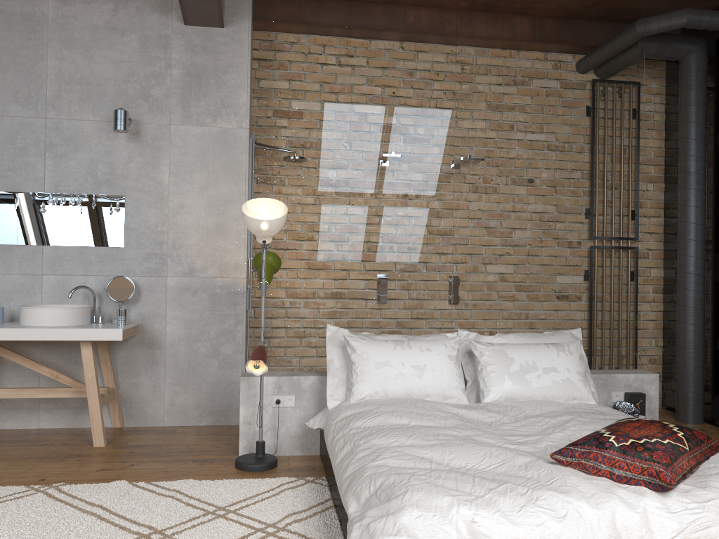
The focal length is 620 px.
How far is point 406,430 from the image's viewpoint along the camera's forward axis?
2.91 metres

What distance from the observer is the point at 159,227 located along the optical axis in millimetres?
4599

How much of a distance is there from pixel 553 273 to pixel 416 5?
6.83 feet

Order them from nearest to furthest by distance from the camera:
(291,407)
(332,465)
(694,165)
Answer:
(332,465)
(291,407)
(694,165)

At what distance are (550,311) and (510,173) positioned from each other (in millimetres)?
1003

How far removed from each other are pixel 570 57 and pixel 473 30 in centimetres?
73

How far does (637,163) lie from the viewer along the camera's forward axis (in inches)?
177

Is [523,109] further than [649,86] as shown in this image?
No

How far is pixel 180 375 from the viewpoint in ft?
15.1

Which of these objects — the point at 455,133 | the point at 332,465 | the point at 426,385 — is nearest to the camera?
the point at 332,465

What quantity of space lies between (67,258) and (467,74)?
3129 mm

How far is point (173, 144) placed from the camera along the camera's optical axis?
4617 mm

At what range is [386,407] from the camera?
3.33 meters

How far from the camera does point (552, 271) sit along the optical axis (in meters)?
4.38

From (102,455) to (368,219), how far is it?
2.24 m

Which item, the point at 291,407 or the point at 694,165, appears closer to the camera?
the point at 291,407

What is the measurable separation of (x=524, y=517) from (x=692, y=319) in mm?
3633

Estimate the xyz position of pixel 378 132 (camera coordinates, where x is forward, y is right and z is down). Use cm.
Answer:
(420, 13, -92)

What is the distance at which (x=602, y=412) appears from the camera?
3.49 metres

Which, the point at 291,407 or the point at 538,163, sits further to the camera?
the point at 538,163

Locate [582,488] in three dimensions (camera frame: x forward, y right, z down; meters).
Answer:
(2.18, 0.78, 0.77)

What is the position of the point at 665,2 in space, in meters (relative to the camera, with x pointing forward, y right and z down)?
(4.98, 2.45, -2.14)

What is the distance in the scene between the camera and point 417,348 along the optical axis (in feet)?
12.1
